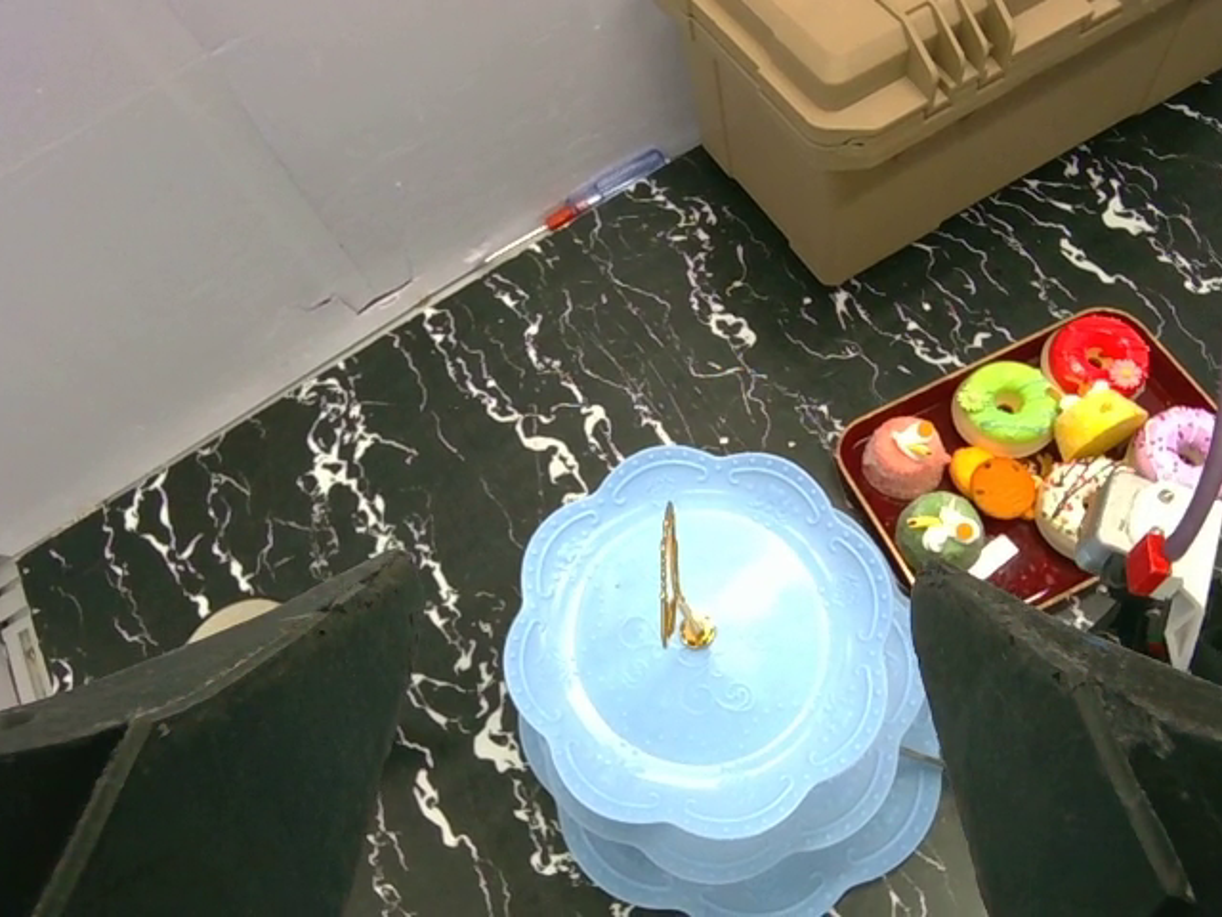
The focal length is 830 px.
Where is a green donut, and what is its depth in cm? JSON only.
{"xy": [1003, 396], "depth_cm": 56.3}
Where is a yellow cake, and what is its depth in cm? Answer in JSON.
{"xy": [1098, 421], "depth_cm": 51.7}
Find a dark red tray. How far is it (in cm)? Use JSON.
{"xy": [1043, 577], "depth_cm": 52.9}
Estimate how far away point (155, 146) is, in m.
0.521
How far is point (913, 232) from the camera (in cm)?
63.2
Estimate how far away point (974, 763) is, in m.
0.117
